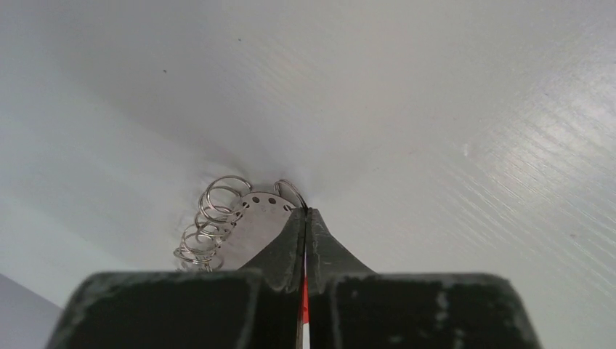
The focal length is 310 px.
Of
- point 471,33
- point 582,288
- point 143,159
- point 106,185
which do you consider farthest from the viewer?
point 106,185

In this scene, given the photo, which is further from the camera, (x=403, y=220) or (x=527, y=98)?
(x=403, y=220)

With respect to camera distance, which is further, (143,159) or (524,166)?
(143,159)

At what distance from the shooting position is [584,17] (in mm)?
84

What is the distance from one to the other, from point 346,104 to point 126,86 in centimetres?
10.8

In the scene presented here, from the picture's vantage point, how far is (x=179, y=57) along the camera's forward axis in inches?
5.12

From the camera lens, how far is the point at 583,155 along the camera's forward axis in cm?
10.5

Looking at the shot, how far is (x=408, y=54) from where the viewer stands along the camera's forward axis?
0.10 m

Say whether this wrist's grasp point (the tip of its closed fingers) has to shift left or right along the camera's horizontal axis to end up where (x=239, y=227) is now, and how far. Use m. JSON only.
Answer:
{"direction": "left", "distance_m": 0.039}

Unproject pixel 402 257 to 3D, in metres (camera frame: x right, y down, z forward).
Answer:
(0.048, 0.042, 0.161)

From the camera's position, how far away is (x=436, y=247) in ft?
0.49

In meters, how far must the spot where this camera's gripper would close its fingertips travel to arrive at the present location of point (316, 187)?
0.01

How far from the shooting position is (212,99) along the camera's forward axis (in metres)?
0.14

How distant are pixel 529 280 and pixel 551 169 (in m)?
0.06

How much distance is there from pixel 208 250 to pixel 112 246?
11.0 cm

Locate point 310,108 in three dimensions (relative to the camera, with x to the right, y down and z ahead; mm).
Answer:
(0, -27, 126)

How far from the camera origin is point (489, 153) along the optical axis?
0.375 feet

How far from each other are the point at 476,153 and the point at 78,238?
313 millimetres

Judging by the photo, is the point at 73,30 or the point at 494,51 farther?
the point at 73,30

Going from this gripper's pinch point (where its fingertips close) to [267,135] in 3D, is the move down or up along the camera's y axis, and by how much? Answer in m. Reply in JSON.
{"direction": "up", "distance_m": 0.036}

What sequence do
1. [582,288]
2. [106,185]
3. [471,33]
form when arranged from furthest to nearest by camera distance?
[106,185]
[582,288]
[471,33]

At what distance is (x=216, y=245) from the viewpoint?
0.657ft

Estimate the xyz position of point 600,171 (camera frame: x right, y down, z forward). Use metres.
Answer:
(0.099, -0.002, 0.106)

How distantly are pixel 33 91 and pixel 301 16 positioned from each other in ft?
0.54

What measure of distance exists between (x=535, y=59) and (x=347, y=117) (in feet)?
0.20

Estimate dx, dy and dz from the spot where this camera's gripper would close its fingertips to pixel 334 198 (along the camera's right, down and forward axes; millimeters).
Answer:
(14, -7, 2)

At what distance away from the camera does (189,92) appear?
14.0cm
